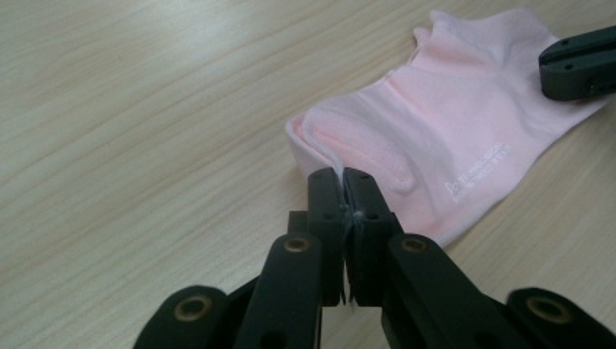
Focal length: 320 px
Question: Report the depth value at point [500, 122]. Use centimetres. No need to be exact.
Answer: It's about 16 centimetres away.

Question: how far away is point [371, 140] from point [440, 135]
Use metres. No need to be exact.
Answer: approx 0.05 metres

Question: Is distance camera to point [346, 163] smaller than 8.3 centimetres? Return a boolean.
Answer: false

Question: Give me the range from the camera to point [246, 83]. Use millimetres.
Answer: About 172 millimetres.

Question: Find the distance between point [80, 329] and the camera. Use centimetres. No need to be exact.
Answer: Looks like 12 centimetres.

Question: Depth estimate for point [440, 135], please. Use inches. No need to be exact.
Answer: I'd estimate 6 inches.

